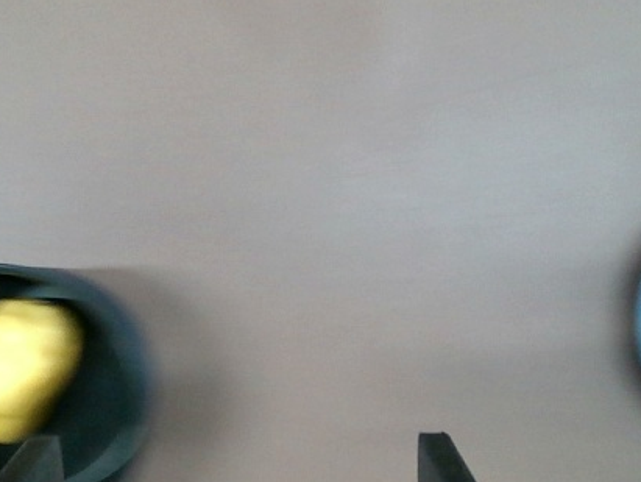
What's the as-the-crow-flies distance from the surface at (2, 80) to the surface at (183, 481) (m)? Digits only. 0.304
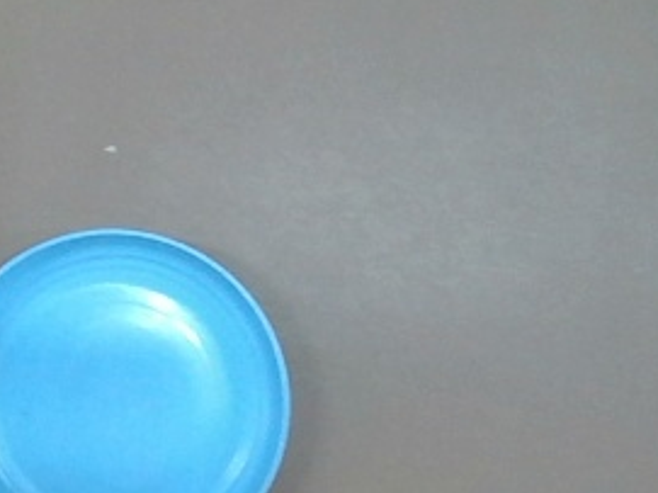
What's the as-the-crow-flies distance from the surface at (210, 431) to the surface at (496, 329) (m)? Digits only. 0.177
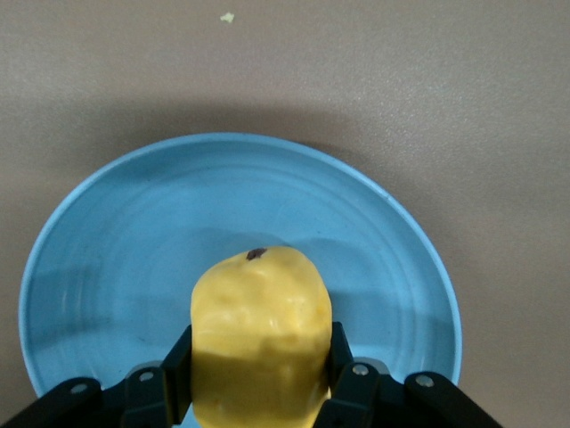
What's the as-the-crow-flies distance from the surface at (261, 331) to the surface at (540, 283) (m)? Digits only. 0.132
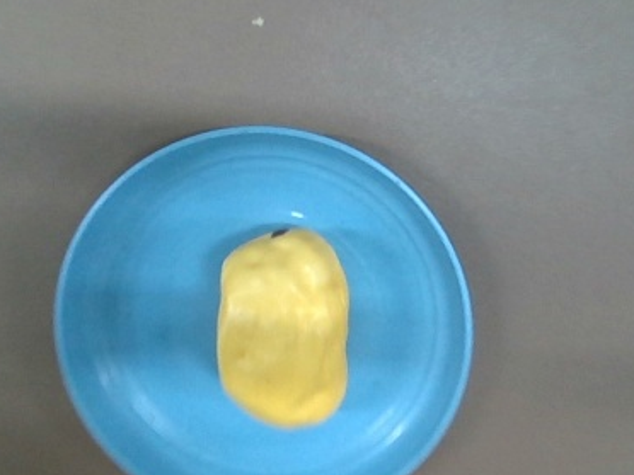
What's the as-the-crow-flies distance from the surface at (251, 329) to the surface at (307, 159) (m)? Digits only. 0.081
